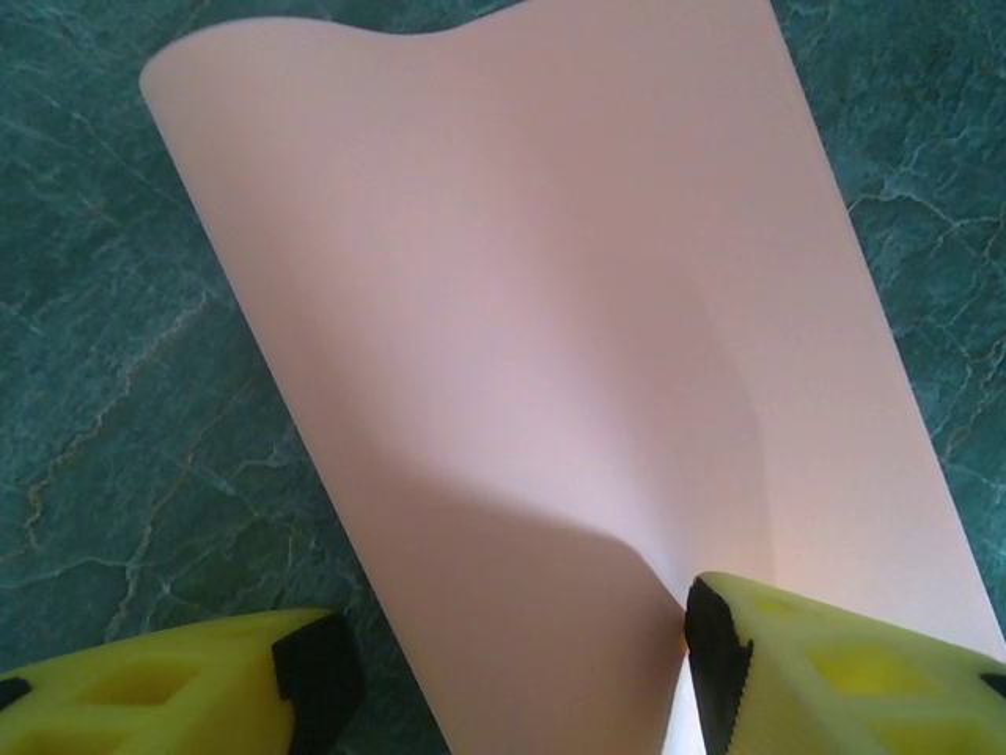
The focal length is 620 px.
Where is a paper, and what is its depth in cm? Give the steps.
Pixel: (535, 315)
Endpoints: (309, 451), (860, 250)
Apparent size = √((860 − 309)² + (451 − 250)²) = 587 px
True size ≈ 9.0 cm
Distance = focal length × true size ÷ apparent size = 620 × 9.0 ÷ 587 = 9.5 cm
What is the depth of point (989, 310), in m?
0.100
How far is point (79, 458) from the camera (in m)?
0.084
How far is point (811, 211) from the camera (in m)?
0.095
